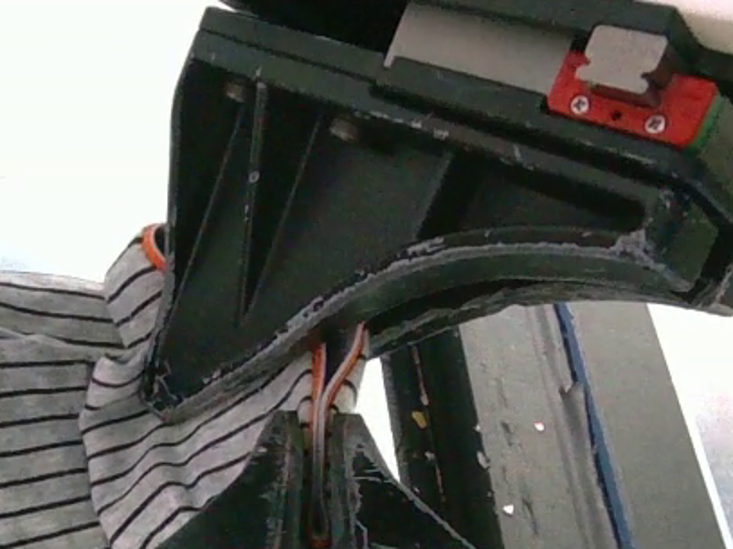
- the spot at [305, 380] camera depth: 14.5 centimeters.
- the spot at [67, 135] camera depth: 22.8 centimeters.
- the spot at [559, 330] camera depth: 31.4 centimeters.
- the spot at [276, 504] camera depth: 9.5 centimeters.
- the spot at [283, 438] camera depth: 12.6 centimeters.
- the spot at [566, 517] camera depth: 26.6 centimeters.
